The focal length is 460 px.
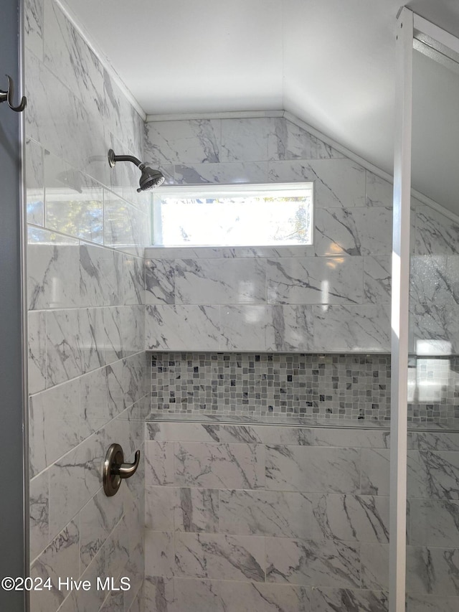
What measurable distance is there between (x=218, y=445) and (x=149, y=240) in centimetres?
105

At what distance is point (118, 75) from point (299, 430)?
1705 millimetres

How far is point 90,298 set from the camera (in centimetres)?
151

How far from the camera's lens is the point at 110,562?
1691 mm

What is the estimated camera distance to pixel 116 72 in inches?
69.6

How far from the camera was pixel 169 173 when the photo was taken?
2244 mm

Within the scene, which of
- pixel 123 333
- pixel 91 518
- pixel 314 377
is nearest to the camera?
pixel 91 518

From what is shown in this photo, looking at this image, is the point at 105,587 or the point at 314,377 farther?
the point at 314,377

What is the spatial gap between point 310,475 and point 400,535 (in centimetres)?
100

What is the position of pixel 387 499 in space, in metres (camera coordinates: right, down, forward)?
(0.72, 0.88, 2.07)

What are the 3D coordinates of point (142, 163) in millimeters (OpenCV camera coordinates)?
(-311, -506, 1626)

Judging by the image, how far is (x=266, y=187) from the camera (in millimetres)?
2232

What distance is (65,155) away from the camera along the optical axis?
52.0 inches

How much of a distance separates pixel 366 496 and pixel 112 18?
6.99 ft

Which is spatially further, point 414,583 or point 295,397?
point 295,397

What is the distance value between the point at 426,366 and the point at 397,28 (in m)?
0.86

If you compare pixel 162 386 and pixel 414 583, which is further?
pixel 162 386

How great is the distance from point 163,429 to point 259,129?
1.52 meters

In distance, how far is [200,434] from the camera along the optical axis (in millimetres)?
2182

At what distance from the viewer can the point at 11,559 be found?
1.06 metres

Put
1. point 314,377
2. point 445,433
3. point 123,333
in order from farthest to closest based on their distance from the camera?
point 314,377 → point 123,333 → point 445,433

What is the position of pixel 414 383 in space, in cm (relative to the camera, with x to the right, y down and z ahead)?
(45, 19, 112)

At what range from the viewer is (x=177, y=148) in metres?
2.24
